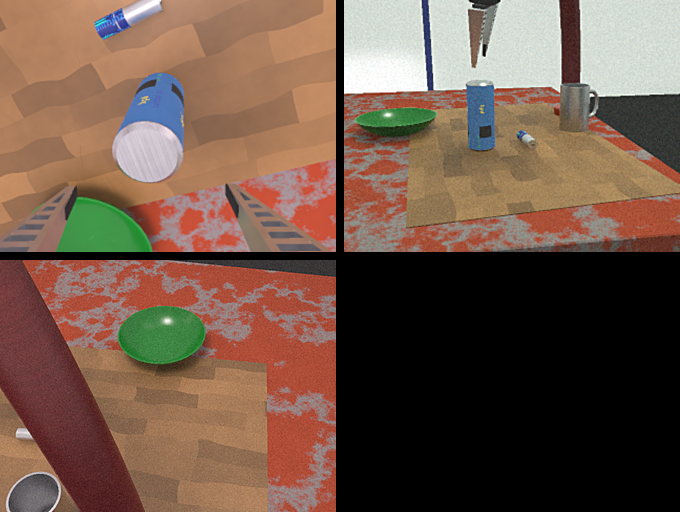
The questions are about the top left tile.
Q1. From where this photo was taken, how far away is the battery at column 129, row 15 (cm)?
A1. 27.8 centimetres

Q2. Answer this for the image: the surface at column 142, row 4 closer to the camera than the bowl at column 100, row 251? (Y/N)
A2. Y

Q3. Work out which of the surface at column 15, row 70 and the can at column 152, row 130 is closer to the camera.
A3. the can at column 152, row 130

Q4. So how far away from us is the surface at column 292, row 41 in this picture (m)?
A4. 0.302 metres

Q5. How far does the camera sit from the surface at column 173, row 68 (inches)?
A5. 12.6 inches

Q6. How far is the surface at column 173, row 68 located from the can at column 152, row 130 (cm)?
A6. 13.5 centimetres

